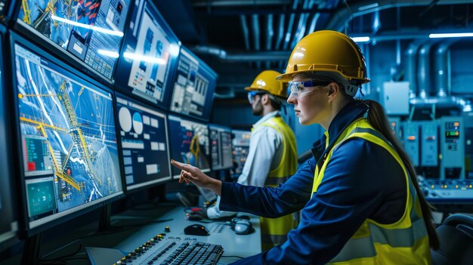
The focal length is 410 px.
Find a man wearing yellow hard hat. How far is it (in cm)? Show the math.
Position in the image: (268, 152)
Endpoints: (265, 248), (270, 70)
Span in the image = sqrt((270 - 265)**2 + (248 - 70)**2) = 178 px
Physical span ~ 90.5 cm
Depth = focal length * physical span / span in the image = 410 * 90.5 / 178 = 208.5 cm
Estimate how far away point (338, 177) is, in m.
0.967
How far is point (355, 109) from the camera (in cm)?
113.8
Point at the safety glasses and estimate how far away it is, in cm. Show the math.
Position in the image: (304, 87)
Endpoints: (290, 90), (331, 81)
Span in the image = sqrt((331 - 290)**2 + (90 - 81)**2) = 42 px
Physical span ~ 12.3 cm
Depth = focal length * physical span / span in the image = 410 * 12.3 / 42 = 120.1 cm
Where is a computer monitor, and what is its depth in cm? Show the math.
Position in the image: (60, 138)
Endpoints: (42, 50), (75, 215)
Span in the image = sqrt((75 - 42)**2 + (215 - 50)**2) = 168 px
Physical span ~ 41.6 cm
Depth = focal length * physical span / span in the image = 410 * 41.6 / 168 = 101.5 cm
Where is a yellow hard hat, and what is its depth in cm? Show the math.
Position in the image: (327, 57)
Endpoints: (291, 55), (364, 60)
Span in the image = sqrt((364 - 291)**2 + (60 - 55)**2) = 73 px
Physical span ~ 21.5 cm
Depth = focal length * physical span / span in the image = 410 * 21.5 / 73 = 120.8 cm
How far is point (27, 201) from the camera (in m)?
0.885
